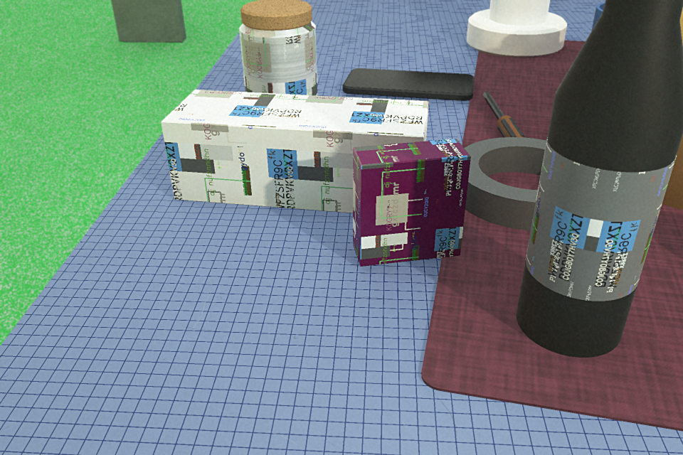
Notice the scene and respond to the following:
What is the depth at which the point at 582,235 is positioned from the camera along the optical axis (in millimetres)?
310

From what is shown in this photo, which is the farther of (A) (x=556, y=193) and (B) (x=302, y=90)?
(B) (x=302, y=90)

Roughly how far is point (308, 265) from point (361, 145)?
9.6 cm

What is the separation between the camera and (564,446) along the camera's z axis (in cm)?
30.0

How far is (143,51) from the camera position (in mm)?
3181

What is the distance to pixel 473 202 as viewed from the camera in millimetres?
474

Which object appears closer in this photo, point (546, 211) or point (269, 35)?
point (546, 211)

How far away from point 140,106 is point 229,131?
223.8 centimetres

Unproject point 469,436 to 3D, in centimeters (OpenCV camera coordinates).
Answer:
(6.3, 10.2, 30.6)

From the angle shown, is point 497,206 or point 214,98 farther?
point 214,98

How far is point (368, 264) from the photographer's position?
42.2 centimetres

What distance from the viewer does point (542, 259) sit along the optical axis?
0.334m

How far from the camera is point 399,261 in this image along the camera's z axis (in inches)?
16.74

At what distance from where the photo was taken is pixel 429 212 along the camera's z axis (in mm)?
409

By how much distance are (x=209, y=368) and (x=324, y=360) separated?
0.064m

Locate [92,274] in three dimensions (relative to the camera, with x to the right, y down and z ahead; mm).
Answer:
(-168, 31, 422)

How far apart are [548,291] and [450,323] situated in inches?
2.46
